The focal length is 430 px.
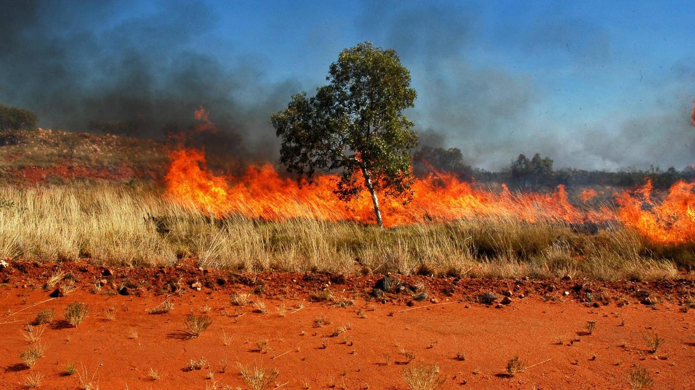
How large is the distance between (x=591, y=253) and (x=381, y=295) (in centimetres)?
687

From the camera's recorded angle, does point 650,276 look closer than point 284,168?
Yes

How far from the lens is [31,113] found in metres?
48.7

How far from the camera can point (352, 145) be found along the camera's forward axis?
50.2 feet

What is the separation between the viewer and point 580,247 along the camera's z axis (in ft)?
39.3

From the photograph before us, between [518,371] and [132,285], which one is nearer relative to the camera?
[518,371]

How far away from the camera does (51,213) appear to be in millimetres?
12188

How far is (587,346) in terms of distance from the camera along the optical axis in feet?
16.0

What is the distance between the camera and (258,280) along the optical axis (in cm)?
757

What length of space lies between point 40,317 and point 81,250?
4.66 metres

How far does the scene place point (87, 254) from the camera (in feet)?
31.6

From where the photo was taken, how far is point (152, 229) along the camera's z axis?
11.6m

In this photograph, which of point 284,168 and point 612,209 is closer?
point 612,209

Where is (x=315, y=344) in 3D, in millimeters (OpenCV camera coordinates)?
(-373, 1735, 4961)

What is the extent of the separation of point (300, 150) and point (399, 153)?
12.0 ft

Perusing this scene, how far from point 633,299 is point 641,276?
1593 mm

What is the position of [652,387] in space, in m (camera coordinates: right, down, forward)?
(2.79, 1.76, 3.90)

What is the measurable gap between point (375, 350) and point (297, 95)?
12421 millimetres

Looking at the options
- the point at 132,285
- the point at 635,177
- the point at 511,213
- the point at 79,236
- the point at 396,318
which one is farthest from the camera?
the point at 635,177

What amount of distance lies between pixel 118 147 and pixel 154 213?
4405 centimetres

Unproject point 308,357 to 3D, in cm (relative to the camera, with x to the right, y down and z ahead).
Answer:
(-41, 175, 458)

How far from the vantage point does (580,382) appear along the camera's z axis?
4012 millimetres

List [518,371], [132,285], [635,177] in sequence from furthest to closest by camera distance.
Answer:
[635,177] → [132,285] → [518,371]
